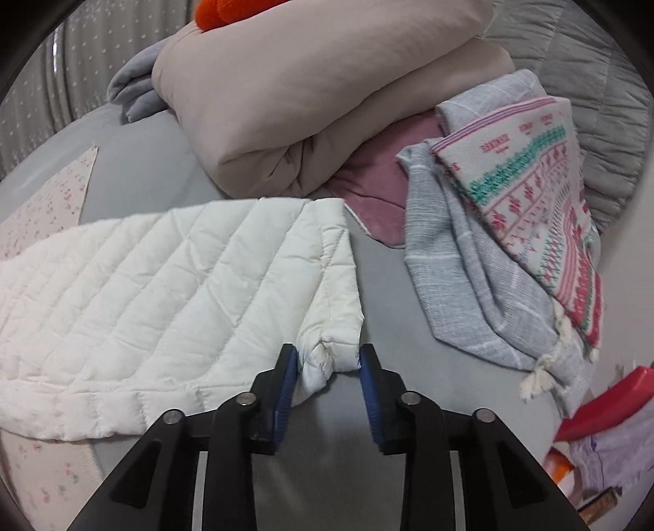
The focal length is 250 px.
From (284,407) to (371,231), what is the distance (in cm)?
14.5

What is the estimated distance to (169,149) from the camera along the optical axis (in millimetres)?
242

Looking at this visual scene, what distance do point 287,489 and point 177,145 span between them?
1.215 ft

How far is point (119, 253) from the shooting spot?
0.136 meters

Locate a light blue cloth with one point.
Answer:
(457, 286)

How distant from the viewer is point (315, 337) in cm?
12.5

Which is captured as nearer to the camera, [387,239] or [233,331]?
[233,331]

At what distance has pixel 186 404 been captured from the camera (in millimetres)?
96

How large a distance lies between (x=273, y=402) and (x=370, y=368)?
0.042 metres

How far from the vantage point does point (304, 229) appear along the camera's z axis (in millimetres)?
164

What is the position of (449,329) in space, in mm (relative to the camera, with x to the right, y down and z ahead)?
(80, 30, 150)

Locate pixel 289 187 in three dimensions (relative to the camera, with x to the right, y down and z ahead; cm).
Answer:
(-3.2, -8.2, 19.7)

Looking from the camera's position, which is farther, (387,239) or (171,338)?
(387,239)

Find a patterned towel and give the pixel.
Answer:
[531, 204]

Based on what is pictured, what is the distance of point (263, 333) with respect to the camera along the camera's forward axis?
12.6 centimetres

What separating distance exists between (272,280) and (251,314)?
0.025 metres

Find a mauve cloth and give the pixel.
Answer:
(380, 183)

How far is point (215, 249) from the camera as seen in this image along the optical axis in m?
0.150

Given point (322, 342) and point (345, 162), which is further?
point (345, 162)

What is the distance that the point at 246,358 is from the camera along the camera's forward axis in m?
0.117
